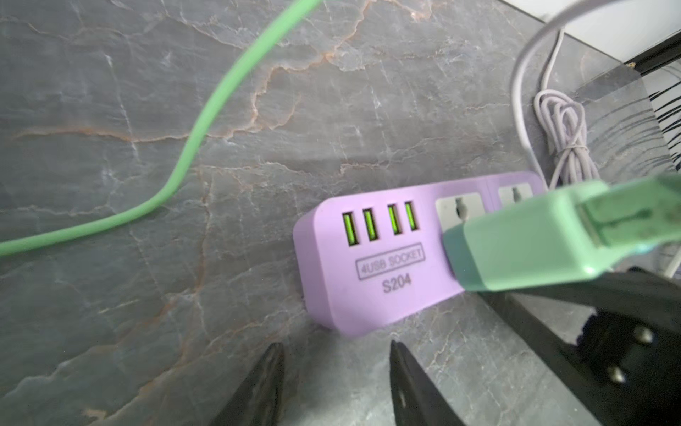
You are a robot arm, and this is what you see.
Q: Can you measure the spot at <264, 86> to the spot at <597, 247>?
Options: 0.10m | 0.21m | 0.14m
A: 0.14m
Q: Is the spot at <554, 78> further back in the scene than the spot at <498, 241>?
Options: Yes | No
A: Yes
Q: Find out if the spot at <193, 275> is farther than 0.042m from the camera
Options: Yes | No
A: Yes
